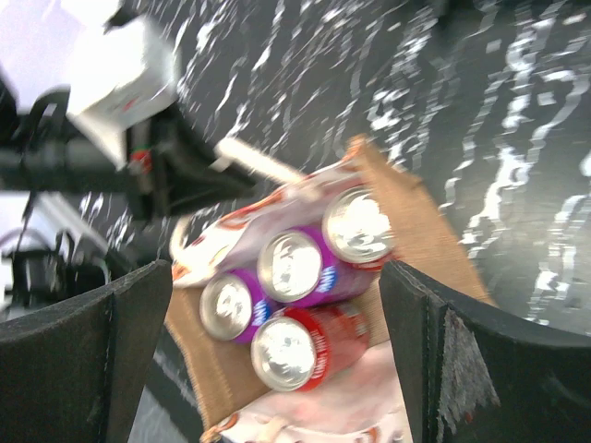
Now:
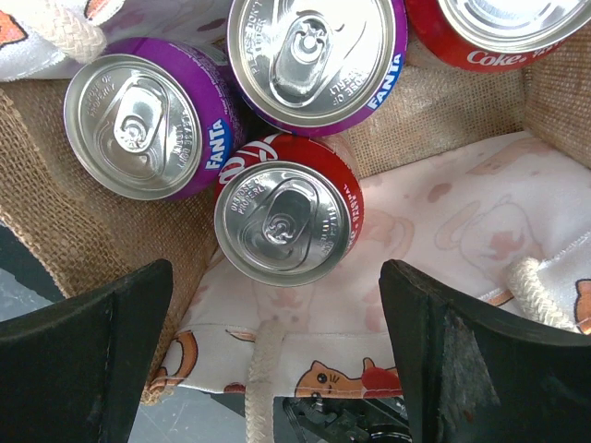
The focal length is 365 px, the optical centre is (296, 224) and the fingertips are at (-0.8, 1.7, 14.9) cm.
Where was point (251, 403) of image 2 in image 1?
out of view
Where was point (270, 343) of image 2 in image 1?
[273, 426]
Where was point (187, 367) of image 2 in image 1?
[228, 426]
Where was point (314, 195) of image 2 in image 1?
[298, 334]
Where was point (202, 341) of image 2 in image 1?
[240, 421]
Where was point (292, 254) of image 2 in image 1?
[290, 371]
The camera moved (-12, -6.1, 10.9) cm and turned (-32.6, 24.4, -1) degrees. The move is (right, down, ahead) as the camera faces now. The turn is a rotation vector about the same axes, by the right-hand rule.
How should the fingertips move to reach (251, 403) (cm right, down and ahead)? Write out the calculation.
Same point in image 1: out of view, so can't triangulate
Depth ≈ 13.6 cm
Right of the camera = (x - centre x) * depth / focal length = (251 - 296) * 13.6 / 365 = -1.7 cm
Down from the camera = (y - centre y) * depth / focal length = (403 - 224) * 13.6 / 365 = 6.7 cm
Offset = (right, down, depth) - fingertips = (-1.7, 6.7, 13.6) - (-0.8, 1.7, 14.9) = (-0.9, 5.0, -1.3) cm
Between the fingers? no
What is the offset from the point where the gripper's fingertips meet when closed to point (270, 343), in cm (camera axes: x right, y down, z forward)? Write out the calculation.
Same point in image 1: (273, 426)
Lens distortion: small
Corrected for the turn = (273, 426) rotated by (32.6, -24.4, 1) degrees = (111, 205)
Parallax in x = 111 - 270 = -159 px
Pixels from centre = 111 - 296 = -185 px
Depth = (focal length * move right - pixels from centre * move ahead) / parallax = (365 * (-12) - (-185) * 10.9) / (-159) = (-4380 - (-2016.5)) / (-159) = -2363.5 / (-159) = 14.9 cm
Right of the camera = (x - centre x) * depth / focal length = (270 - 296) * 14.9 / 365 = -1.1 cm
Down from the camera = (y - centre y) * depth / focal length = (343 - 224) * 14.9 / 365 = 4.9 cm
Offset = (right, down, depth) - fingertips = (-1.1, 4.9, 14.9) - (-0.8, 1.7, 14.9) = (-0.3, 3.2, 0.0) cm
Between the fingers? no
